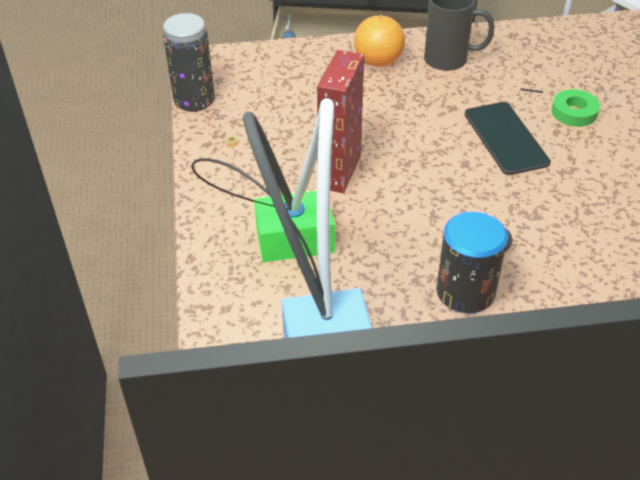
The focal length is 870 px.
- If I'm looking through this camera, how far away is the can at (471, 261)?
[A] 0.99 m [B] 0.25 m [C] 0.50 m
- A
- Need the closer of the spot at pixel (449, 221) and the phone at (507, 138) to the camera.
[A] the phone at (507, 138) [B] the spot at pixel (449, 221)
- B
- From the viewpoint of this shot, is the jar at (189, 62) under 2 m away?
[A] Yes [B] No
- A
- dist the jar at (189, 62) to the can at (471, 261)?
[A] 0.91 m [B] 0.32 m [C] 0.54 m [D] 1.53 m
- C
